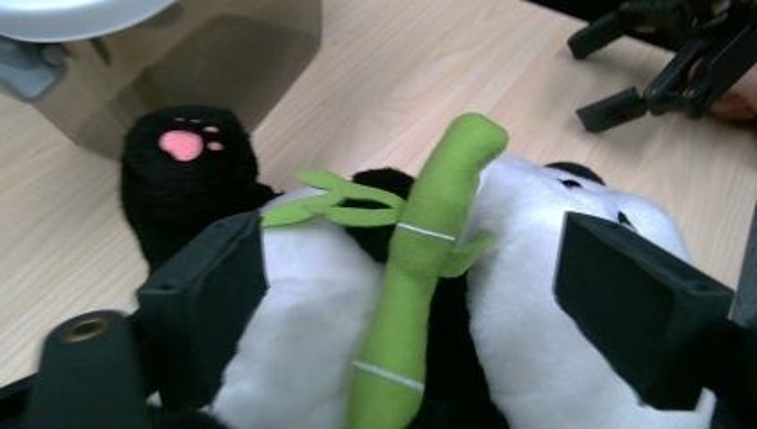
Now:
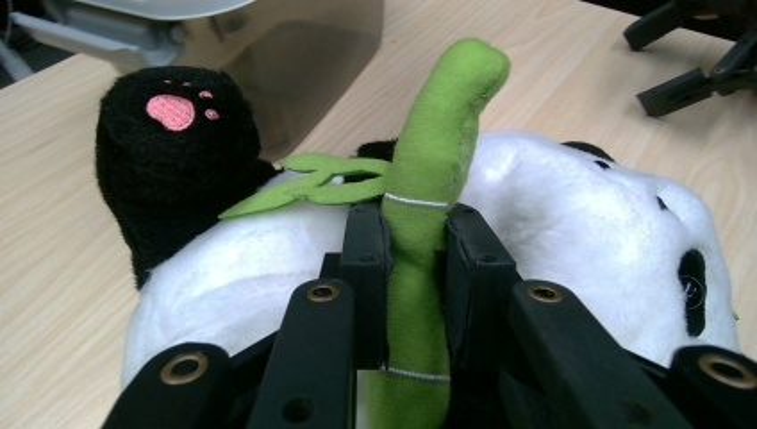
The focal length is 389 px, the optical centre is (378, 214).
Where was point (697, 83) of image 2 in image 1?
[631, 102]
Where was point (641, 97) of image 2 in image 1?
[581, 113]
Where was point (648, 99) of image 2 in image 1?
[587, 115]
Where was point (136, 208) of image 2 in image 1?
on the gripper
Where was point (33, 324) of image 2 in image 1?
out of view
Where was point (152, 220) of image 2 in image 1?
on the gripper
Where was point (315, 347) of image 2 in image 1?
on the gripper
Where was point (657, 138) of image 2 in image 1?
[595, 155]
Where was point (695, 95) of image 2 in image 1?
[629, 114]
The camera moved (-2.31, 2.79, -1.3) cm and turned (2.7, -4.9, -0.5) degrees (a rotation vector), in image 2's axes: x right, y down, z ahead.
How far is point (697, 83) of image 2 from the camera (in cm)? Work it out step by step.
Match in image 1: (631, 102)
Lens distortion: small
With the camera's turn undone = (631, 102) rotated by (-2.7, 4.9, 0.5) degrees = (679, 118)
Shift in y = 118 - 83 = 35 px
Pixels from centre = 118 - 214 = -96 px
Depth = (focal length * move down - pixels from centre * move ahead) / shift = (389 * 2.79 - (-96) * (-1.3)) / 35 = (1085.31 - 124.8) / 35 = 960.51 / 35 = 27.4 cm
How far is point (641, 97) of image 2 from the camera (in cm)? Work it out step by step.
Match in image 1: (581, 113)
Lens distortion: small
With the camera's turn undone = (581, 113) rotated by (-2.7, 4.9, 0.5) degrees = (624, 130)
Shift in y = 130 - 97 = 33 px
Pixels from centre = 130 - 214 = -84 px
Depth = (focal length * move down - pixels from centre * move ahead) / shift = (389 * 2.79 - (-84) * (-1.3)) / 33 = (1085.31 - 109.2) / 33 = 976.11 / 33 = 29.6 cm
